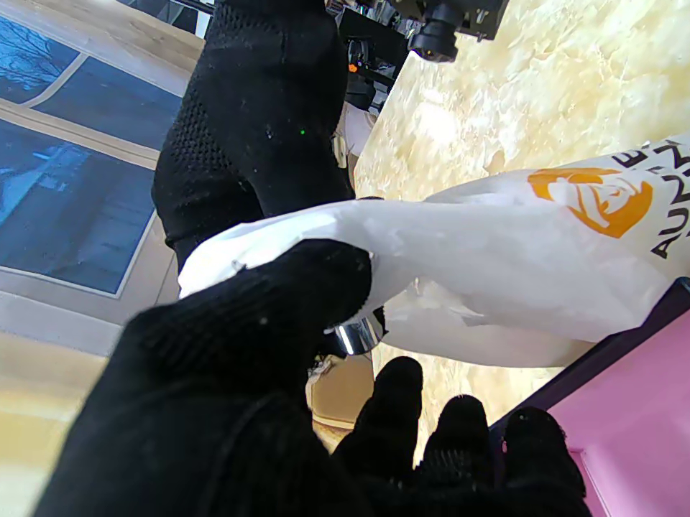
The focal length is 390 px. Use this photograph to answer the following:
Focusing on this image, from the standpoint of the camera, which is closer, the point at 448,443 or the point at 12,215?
the point at 448,443

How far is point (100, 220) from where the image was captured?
1.491 ft

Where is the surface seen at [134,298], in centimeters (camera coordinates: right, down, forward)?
(-22.2, 4.2, 41.0)

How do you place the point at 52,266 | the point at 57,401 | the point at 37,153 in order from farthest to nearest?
1. the point at 37,153
2. the point at 52,266
3. the point at 57,401

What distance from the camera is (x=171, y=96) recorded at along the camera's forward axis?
2.240 feet

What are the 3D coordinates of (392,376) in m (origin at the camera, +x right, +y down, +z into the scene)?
(0.017, 0.042, 0.140)

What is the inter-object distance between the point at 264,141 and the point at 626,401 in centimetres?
21.4

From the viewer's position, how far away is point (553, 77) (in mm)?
351

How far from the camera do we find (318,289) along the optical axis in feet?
0.271

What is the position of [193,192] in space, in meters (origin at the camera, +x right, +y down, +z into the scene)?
(-0.057, -0.025, 0.149)

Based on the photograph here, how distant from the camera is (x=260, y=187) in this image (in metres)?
0.134

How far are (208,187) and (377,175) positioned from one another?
60.6 centimetres

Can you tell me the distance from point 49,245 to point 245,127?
38.5cm

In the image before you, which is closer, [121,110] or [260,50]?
[260,50]

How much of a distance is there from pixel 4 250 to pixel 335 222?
1.408 feet

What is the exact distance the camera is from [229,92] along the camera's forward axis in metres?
0.136

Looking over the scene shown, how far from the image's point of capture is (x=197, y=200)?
0.492ft

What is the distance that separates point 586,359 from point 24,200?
53.3 cm

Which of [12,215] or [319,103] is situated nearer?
[319,103]

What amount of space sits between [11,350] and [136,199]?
0.235 metres

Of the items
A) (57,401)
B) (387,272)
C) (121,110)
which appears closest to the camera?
(387,272)

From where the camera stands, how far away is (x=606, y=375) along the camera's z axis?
0.179 meters

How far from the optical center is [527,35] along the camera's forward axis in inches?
15.91
